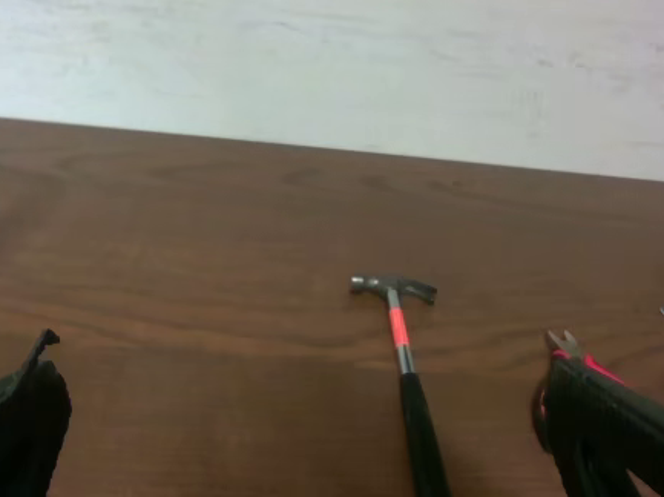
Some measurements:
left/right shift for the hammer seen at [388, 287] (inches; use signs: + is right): +2.6
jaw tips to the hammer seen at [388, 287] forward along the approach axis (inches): 10.0
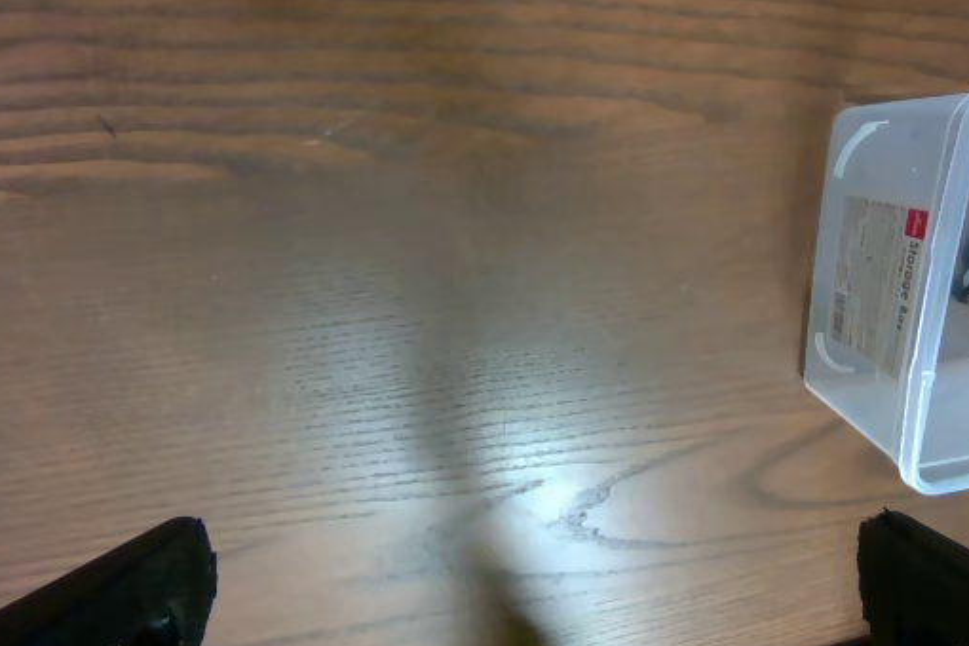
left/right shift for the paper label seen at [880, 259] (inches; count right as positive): +6.0
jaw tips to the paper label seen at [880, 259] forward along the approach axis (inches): 8.1
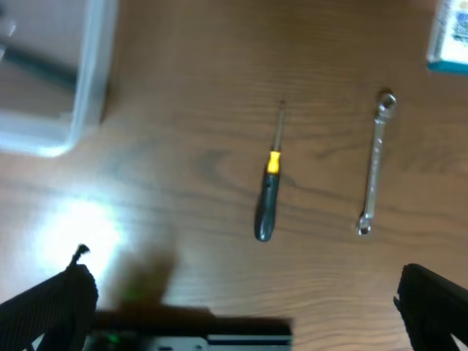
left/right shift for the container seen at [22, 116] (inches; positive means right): -8.4
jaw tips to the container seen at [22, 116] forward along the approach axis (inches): 8.7
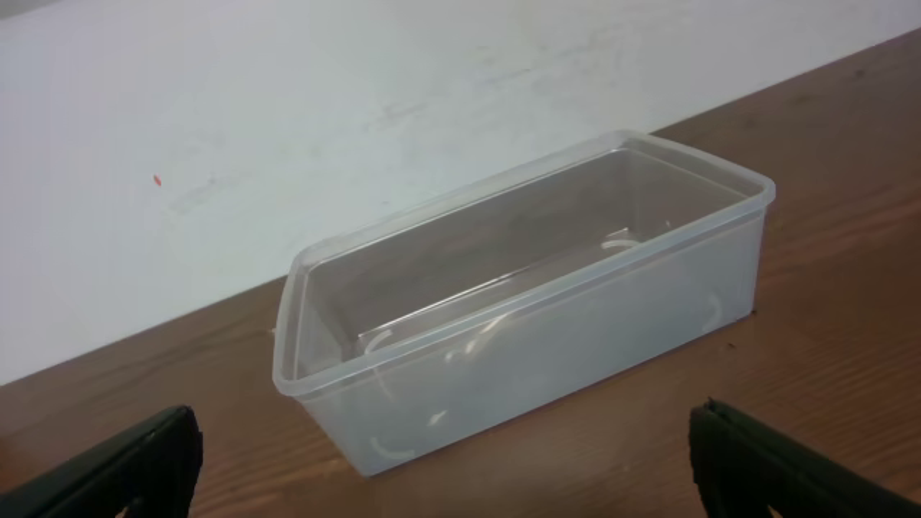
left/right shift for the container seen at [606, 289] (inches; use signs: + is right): +3.3
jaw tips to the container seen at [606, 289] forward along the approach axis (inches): 6.6
